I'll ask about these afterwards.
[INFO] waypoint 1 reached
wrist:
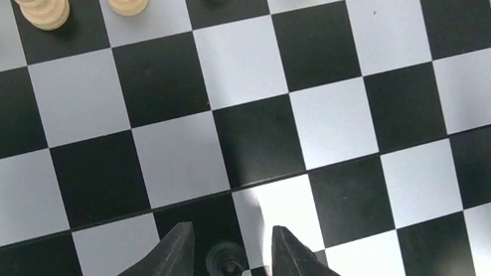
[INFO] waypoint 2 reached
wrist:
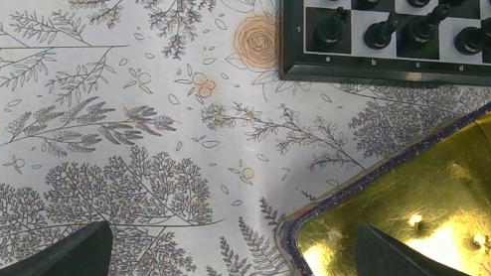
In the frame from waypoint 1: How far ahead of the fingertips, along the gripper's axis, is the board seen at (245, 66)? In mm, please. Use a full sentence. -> Counting only the direction the gripper points, the board seen at (245, 66) is ahead of the jaw tips by 61 mm.
